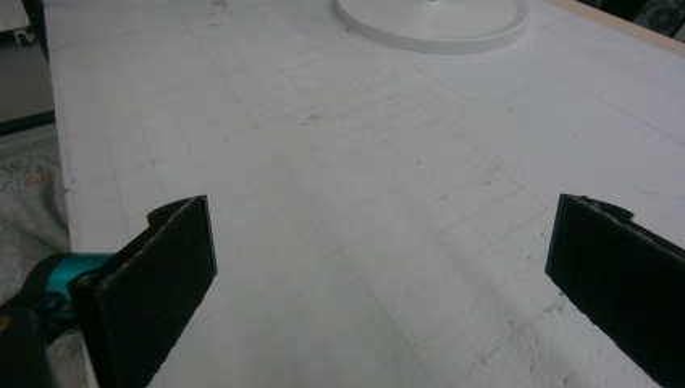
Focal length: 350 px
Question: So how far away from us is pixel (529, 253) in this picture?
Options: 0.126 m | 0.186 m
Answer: 0.186 m

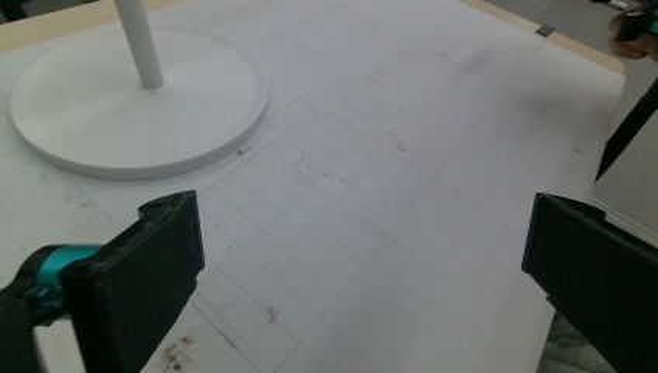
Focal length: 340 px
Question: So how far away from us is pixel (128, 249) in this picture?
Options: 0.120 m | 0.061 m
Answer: 0.061 m

